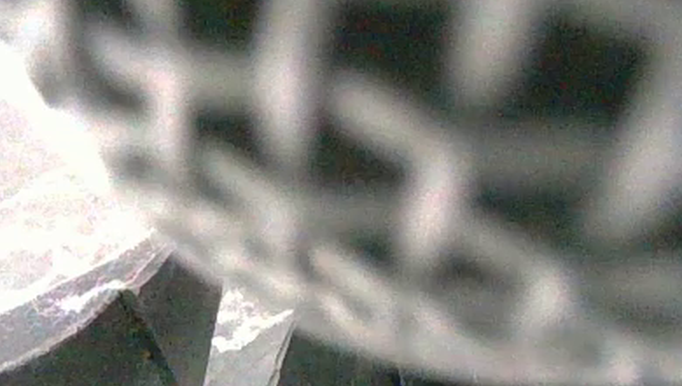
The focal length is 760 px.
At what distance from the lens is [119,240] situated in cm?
35.9

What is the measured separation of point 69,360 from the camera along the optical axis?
8.0cm

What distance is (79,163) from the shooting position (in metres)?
0.378

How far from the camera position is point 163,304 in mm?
110

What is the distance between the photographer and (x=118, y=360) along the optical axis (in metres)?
0.092

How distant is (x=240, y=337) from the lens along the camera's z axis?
13.40 inches

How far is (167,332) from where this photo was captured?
0.362 ft
